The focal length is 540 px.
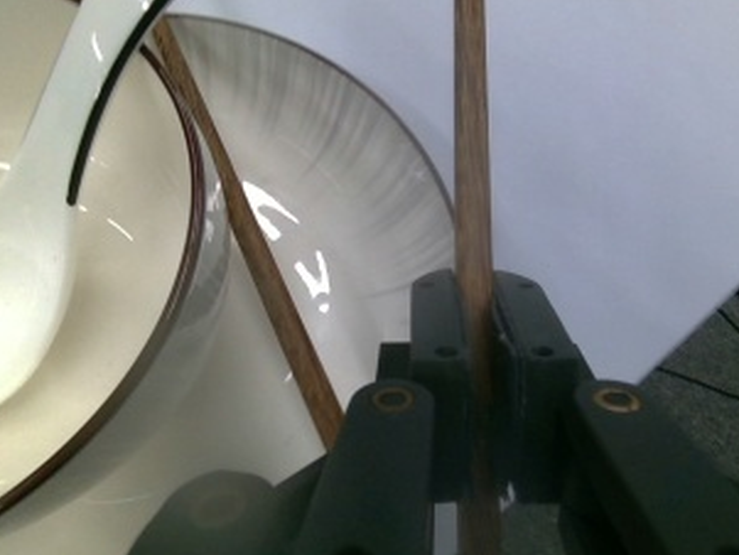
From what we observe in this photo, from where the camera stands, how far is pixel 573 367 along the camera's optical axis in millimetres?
74

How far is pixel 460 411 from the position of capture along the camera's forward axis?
0.077 m

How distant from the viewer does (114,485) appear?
145 mm

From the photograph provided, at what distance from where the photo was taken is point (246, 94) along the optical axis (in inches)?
6.51

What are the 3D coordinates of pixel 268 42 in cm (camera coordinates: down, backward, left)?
(-6.9, -16.0, 2.9)

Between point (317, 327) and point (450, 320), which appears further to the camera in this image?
point (317, 327)

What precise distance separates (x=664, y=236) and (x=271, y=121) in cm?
13.2

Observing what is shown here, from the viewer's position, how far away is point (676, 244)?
16.8 centimetres

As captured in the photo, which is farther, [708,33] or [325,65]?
[708,33]

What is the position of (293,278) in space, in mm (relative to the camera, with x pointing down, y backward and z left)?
(0, -160, 22)

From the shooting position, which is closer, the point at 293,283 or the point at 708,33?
the point at 293,283

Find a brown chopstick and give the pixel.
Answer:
(470, 146)

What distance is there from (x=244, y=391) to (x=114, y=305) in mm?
40

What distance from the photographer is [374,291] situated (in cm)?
15.6

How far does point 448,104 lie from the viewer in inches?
7.27

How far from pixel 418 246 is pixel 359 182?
28mm

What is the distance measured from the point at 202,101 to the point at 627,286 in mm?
143

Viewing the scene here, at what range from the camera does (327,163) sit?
0.539 feet
